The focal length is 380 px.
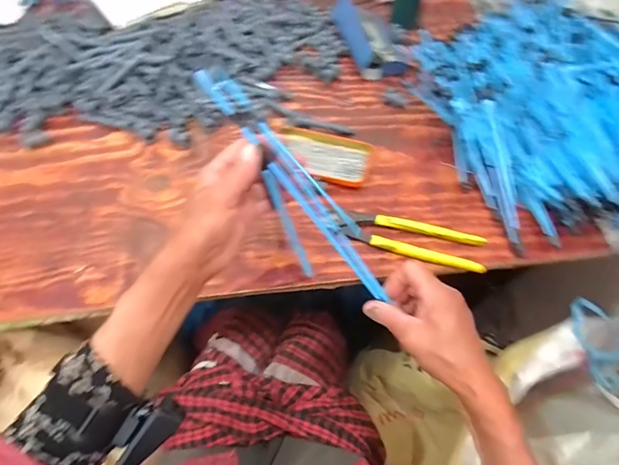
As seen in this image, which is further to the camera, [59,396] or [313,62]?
[313,62]

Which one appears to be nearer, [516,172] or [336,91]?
[516,172]

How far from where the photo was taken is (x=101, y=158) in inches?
22.90

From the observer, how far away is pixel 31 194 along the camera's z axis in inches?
21.47

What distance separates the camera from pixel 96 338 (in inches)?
12.77

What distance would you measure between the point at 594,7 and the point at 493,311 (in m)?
0.760

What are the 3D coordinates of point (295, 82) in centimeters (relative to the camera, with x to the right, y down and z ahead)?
(-2.5, -25.7, 65.0)

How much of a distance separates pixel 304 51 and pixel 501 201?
0.426 meters

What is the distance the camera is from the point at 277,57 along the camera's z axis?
67.9 centimetres

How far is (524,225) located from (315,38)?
487 mm

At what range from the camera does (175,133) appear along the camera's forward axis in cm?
57.6

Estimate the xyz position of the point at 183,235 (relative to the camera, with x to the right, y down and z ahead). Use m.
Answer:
(-0.109, 0.003, 0.329)

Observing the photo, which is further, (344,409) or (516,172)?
(344,409)

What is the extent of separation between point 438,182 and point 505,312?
73.7 cm

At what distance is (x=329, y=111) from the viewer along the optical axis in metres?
0.621

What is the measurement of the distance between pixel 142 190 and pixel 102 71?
0.254 m

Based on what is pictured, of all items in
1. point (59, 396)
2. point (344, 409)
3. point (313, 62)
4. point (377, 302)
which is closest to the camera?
point (59, 396)

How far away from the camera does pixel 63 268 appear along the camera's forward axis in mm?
485

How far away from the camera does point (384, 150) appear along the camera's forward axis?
0.569 metres

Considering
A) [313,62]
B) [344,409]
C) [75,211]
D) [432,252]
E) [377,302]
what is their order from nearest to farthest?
[377,302] → [432,252] → [75,211] → [344,409] → [313,62]

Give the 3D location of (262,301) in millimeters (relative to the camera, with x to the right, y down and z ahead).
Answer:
(-114, 168, 919)

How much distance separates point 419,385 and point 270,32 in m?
0.738

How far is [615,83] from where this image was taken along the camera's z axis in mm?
539
